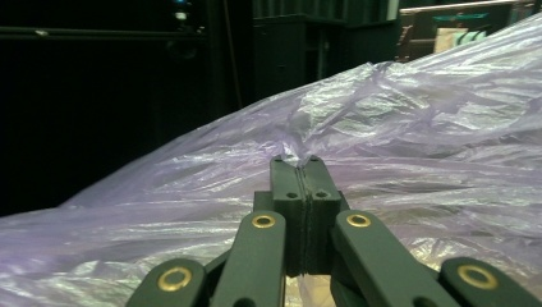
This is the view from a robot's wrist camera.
**If you measured from the camera, how much farther would the point at (349, 291) be than the point at (389, 291) (mm)? No need to be exact.**
20 mm

**distance from camera to the point at (341, 35) (mm)? No need to be exact.**
1876 mm

**the depth at the point at (320, 209) (mm)? No need to be exact.**
78 mm

**What distance is the point at (371, 236) from the camera at (mm)? No need to be exact.**
64 mm

**Depth estimate for the point at (281, 67), please. Answer in mm. No need to be exact.**
1578 mm

**In this image, is the point at (294, 40) over 4000 mm away from the camera?**
No

**What's the distance between the point at (371, 236) and the point at (389, 291) (mm)? No need to be exact.**
16 mm

